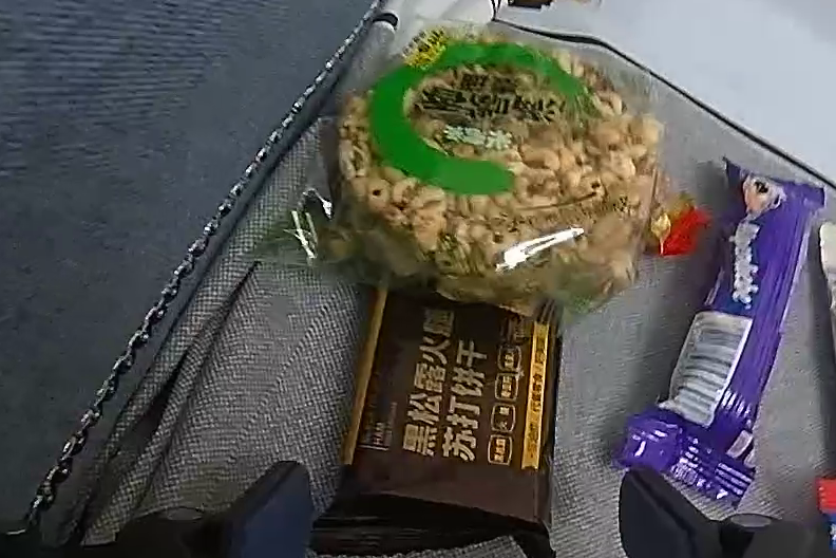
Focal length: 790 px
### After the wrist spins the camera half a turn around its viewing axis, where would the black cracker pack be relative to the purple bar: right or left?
right

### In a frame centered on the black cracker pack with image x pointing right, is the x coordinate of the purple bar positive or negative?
positive

